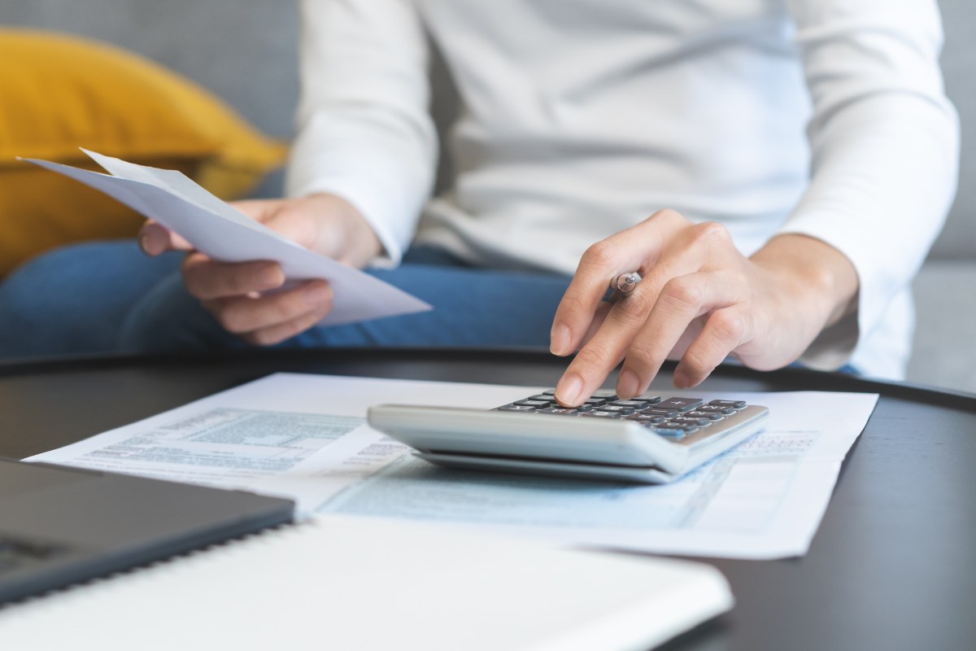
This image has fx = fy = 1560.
Q: camera distance: the spot at [687, 286] less than the calculator? Return a boolean.
A: False
Q: camera distance: the spot at [656, 248] less than the spot at [501, 478]? Return a boolean.
A: False
Q: i need the depth for the spot at [621, 259]
Use m.
A: 0.784
Q: need distance the spot at [501, 478] to the calculator at pixel [576, 434]
Use m.
A: 0.067
